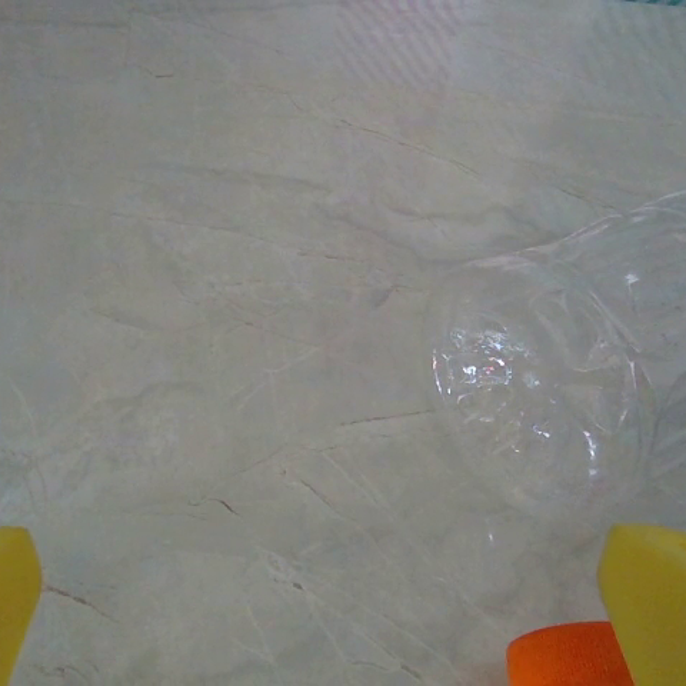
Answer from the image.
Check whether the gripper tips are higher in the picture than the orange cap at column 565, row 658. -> Yes.
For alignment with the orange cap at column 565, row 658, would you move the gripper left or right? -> Right, as far as I can tell.
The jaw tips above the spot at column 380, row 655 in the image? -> Yes.
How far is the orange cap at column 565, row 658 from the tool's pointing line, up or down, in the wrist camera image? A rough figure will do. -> Around 38 millimeters down, I think.
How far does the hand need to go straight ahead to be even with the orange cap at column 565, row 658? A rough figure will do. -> About 8 millimeters.
